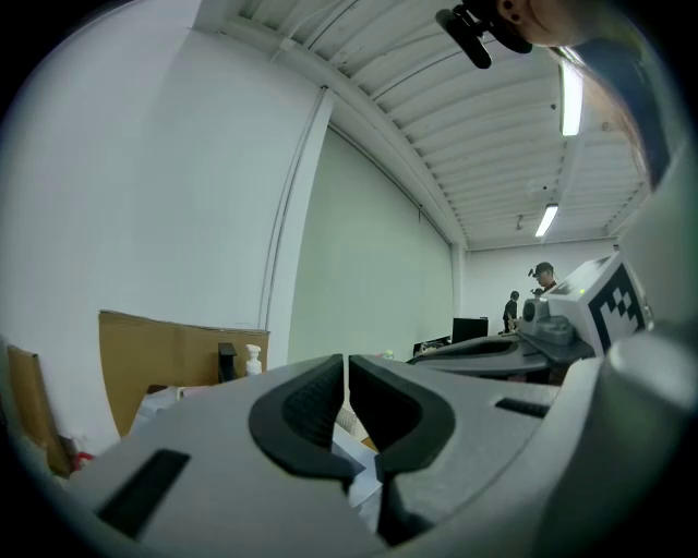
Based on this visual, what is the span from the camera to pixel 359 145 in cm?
136.0

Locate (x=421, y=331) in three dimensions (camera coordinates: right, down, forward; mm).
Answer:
(999, 770, 2066)

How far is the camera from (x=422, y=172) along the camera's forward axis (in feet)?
6.111

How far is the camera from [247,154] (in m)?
0.560

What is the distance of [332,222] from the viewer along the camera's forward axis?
110.9 cm

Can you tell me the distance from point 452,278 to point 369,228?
301.5 centimetres

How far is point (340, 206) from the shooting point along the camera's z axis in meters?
1.173

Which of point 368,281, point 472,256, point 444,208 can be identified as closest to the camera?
point 368,281

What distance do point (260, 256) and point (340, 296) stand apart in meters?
0.639

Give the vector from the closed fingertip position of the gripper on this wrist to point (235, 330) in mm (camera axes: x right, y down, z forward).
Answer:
(-403, 140, 382)

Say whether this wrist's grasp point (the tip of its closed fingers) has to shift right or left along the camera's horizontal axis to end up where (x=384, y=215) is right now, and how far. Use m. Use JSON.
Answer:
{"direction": "right", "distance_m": 0.359}

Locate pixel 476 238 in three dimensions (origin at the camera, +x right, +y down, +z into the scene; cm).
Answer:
(336.9, -99.1, 363.8)

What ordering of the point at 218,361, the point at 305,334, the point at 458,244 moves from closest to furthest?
the point at 218,361, the point at 305,334, the point at 458,244

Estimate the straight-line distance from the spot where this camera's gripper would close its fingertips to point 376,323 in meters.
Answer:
1.353

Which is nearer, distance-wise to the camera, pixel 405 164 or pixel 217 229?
pixel 217 229

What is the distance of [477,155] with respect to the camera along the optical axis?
148.5cm

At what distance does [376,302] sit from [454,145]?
2.085 metres

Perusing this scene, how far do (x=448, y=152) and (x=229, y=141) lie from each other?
2.301m

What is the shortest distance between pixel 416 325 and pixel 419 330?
150 mm

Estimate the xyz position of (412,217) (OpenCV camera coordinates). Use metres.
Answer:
(0.885, -0.801, 2.097)

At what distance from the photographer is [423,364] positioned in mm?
111

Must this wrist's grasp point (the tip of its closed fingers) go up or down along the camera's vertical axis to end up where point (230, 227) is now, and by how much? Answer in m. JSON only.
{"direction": "up", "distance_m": 0.236}

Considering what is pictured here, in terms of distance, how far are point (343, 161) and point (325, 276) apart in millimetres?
990

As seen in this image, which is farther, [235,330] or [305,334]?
[305,334]

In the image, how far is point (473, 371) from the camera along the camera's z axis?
0.081m

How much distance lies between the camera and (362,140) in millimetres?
1323

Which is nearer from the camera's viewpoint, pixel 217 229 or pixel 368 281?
pixel 217 229
